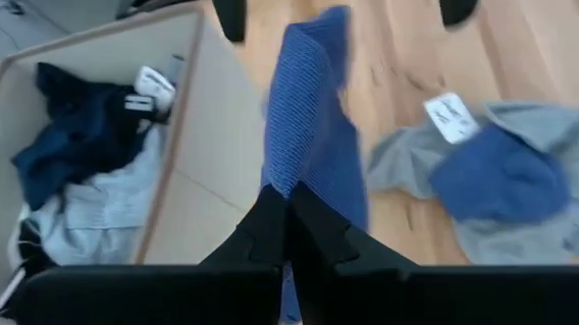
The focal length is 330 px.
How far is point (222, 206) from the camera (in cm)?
28.9
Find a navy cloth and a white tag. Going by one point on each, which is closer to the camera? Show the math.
Navy cloth: at (498, 181), depth ≈ 28.2 cm
White tag: at (455, 122), depth ≈ 32.8 cm
Depths: 28.2 < 32.8
Closer: navy cloth
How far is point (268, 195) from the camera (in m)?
0.095
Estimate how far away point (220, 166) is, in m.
0.285
